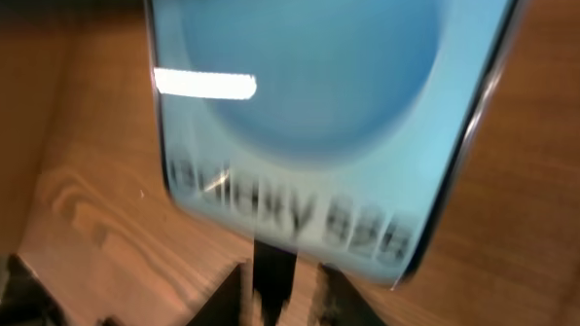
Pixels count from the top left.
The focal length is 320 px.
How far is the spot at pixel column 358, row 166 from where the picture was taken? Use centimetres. It's roughly 6.5 cm from the lens.
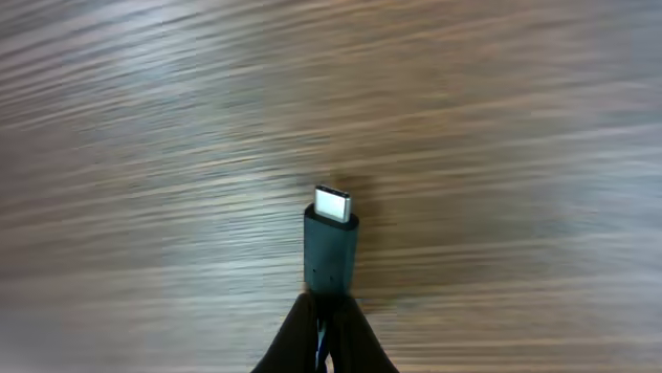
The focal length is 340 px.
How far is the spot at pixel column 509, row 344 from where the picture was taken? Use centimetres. It's roughly 9.5 cm from the lens.
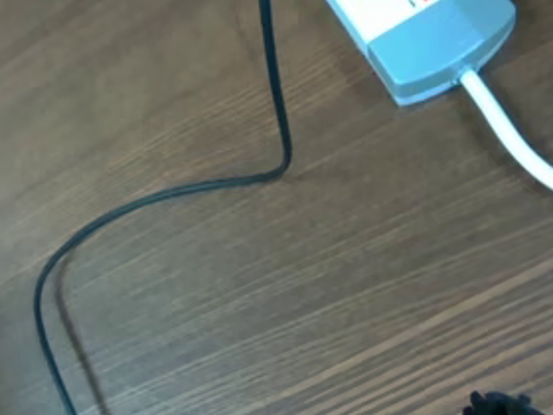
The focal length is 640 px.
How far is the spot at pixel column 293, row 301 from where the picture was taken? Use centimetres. It's roughly 32.2 cm from the lens.
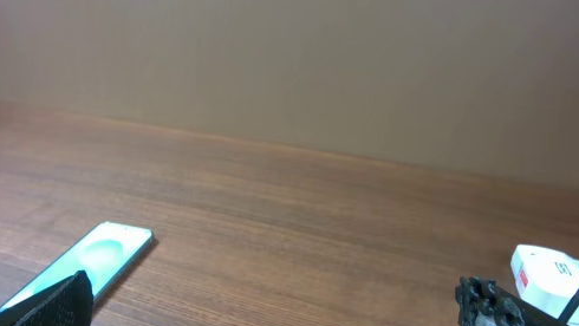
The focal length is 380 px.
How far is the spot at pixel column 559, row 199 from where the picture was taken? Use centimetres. It's roughly 54.7 cm from the lens.
